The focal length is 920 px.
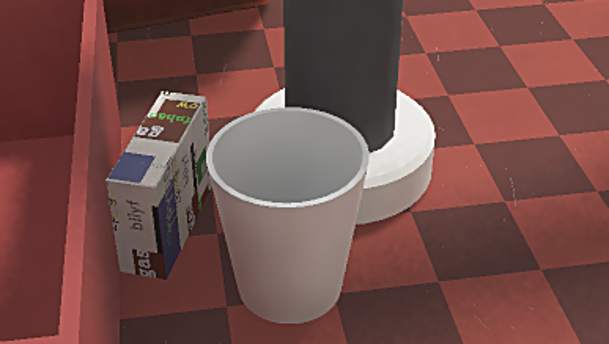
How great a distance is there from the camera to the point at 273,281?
0.471 meters

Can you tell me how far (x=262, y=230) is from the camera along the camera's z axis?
0.443 m

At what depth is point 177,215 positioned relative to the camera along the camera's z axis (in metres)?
0.521

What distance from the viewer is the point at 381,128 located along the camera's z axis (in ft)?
1.794

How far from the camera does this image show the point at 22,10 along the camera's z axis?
558 millimetres

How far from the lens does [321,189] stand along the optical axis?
508 millimetres
